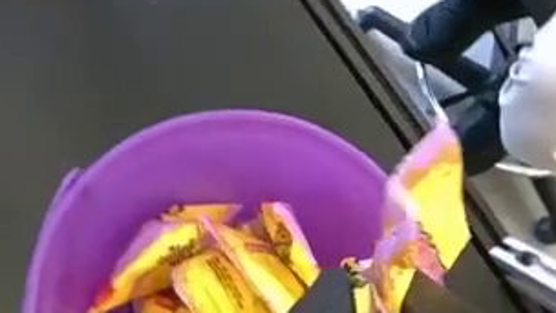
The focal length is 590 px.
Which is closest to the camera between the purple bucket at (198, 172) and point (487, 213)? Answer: The purple bucket at (198, 172).
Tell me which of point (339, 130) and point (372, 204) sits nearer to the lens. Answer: Point (372, 204).
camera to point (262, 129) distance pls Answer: 0.237 m.
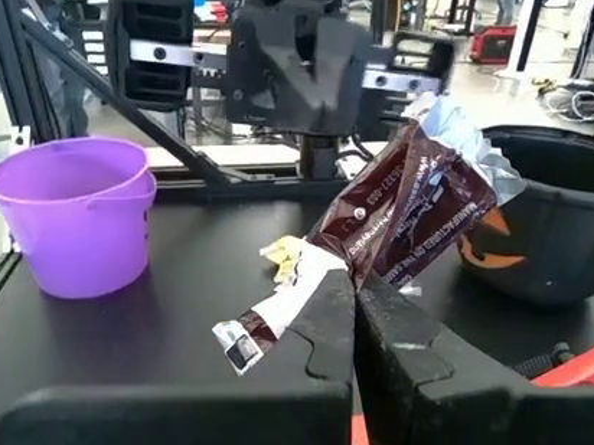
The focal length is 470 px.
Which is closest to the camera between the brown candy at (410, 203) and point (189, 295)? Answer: The brown candy at (410, 203).
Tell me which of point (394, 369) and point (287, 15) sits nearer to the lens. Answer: Point (394, 369).
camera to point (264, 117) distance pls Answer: 0.246 m.
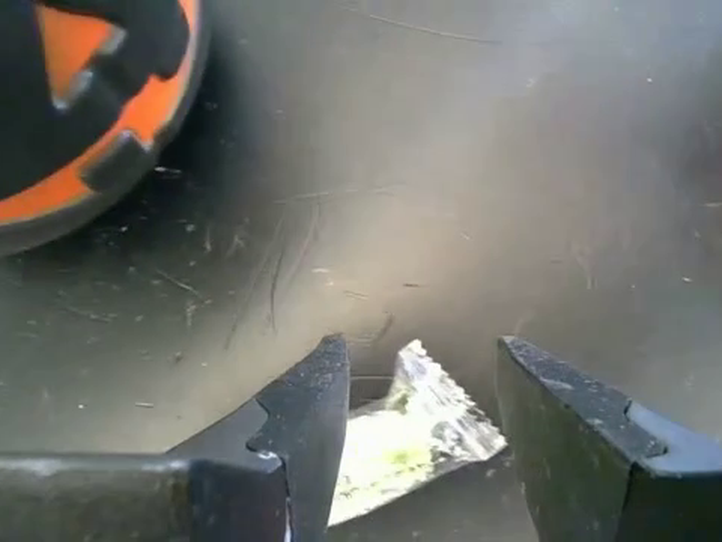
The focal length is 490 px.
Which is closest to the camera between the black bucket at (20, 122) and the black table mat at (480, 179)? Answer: The black bucket.
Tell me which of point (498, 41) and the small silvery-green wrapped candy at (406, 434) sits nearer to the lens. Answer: The small silvery-green wrapped candy at (406, 434).
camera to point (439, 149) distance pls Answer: 0.168 m.
